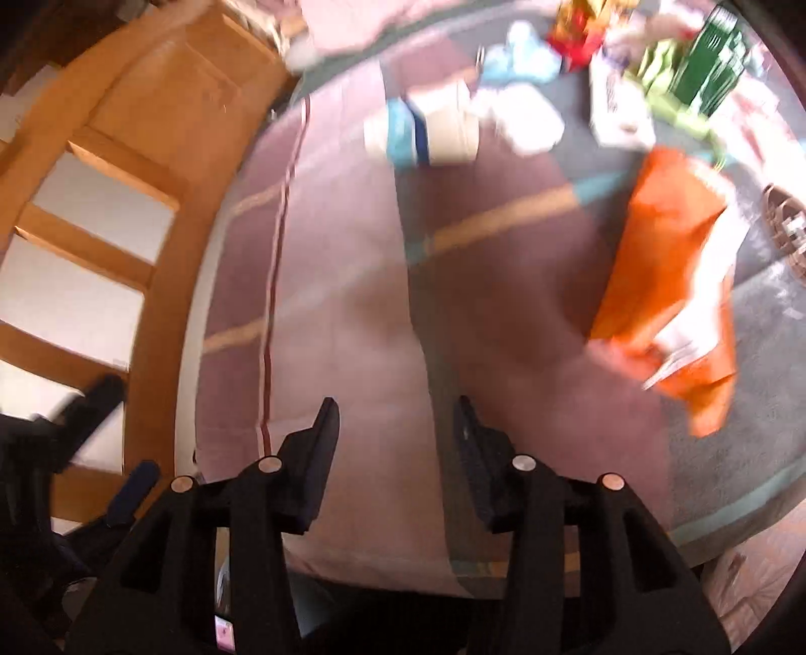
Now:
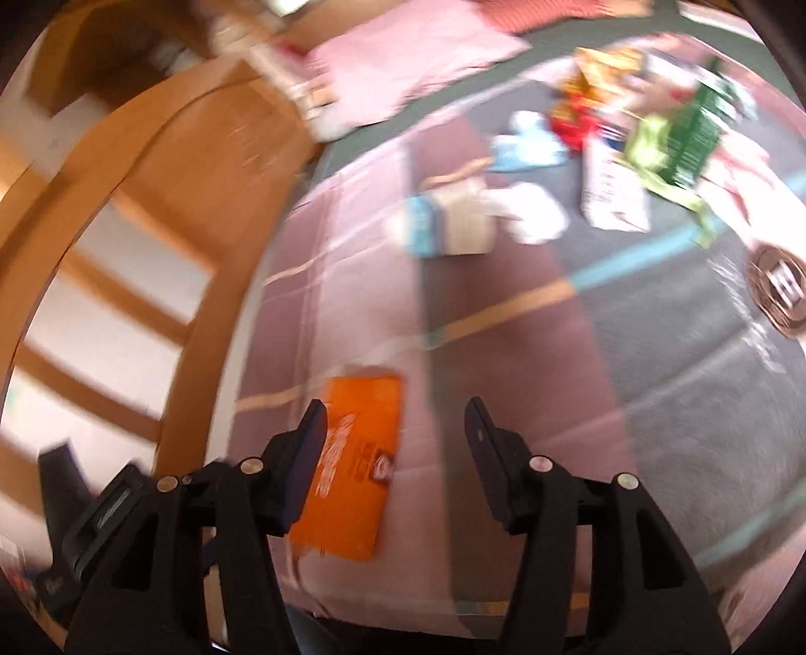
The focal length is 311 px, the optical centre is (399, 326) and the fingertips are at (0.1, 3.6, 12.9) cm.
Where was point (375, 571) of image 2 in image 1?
[362, 526]
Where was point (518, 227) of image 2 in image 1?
[511, 135]
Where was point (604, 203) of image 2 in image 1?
[611, 113]
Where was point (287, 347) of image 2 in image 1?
[257, 273]
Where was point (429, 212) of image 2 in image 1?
[410, 119]
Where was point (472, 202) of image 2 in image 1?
[458, 108]
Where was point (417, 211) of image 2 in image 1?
[397, 119]
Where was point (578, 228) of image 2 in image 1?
[579, 139]
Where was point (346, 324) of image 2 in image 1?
[319, 242]
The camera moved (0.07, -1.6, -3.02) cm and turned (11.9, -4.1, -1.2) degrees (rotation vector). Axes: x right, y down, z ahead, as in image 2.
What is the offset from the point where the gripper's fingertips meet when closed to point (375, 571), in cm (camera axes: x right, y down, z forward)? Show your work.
Match in image 1: (362, 526)
Lens distortion: too large to triangulate
Estimated depth ≈ 17.2 cm
Right of the camera ≈ -1.8 cm
Down from the camera ≈ 17.6 cm
Offset = (right, down, depth) - fingertips = (-1.8, 17.6, 17.2) - (0.1, 3.6, 12.9) = (-1.9, 14.0, 4.3) cm
Between the fingers? no
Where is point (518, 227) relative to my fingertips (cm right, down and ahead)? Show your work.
Match in image 1: (511, 135)
Lens distortion: too large to triangulate
Estimated depth ≈ 21.6 cm
Right of the camera ≈ 9.1 cm
Down from the camera ≈ -7.5 cm
Offset = (right, down, depth) - fingertips = (9.1, -7.5, 21.6) - (0.1, 3.6, 12.9) = (9.0, -11.1, 8.7) cm
Between the fingers? no
